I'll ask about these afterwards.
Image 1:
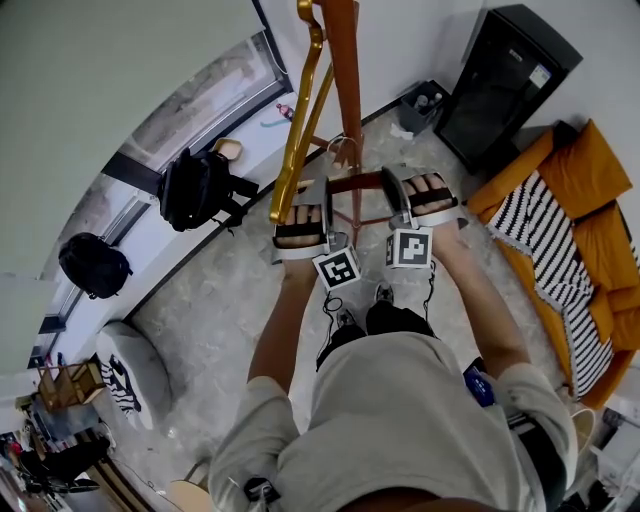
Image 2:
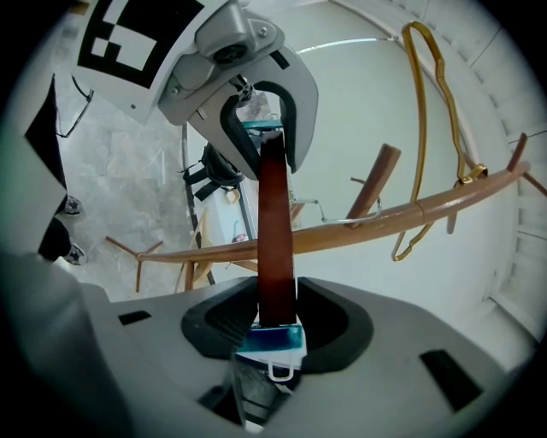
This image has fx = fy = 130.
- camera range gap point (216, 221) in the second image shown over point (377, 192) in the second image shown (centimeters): 86
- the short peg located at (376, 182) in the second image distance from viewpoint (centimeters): 10
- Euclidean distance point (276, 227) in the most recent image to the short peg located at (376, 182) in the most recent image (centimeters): 10
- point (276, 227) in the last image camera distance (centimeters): 12
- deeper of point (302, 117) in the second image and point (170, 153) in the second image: point (170, 153) in the second image
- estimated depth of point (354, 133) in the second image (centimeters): 76
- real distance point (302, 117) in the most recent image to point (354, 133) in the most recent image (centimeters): 101
